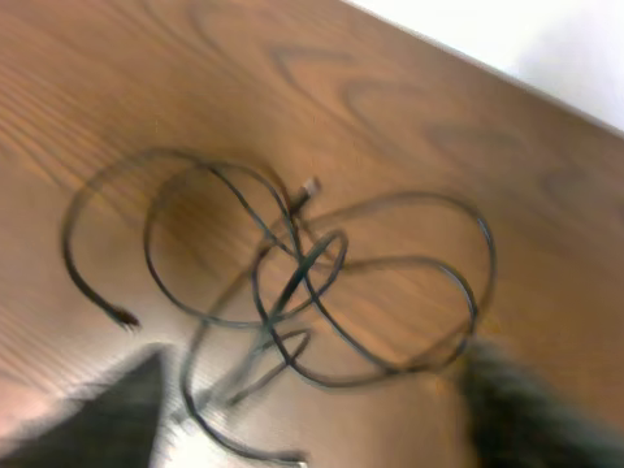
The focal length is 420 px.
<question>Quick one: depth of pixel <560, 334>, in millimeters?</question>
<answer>436 mm.</answer>
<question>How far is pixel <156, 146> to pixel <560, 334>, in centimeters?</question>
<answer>47.2 cm.</answer>
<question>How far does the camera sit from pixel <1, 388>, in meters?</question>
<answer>0.412 m.</answer>
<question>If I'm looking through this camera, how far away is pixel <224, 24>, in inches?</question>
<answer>19.2 in.</answer>
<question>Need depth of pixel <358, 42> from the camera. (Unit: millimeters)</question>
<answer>487 mm.</answer>
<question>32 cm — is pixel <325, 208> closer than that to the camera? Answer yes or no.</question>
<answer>No.</answer>
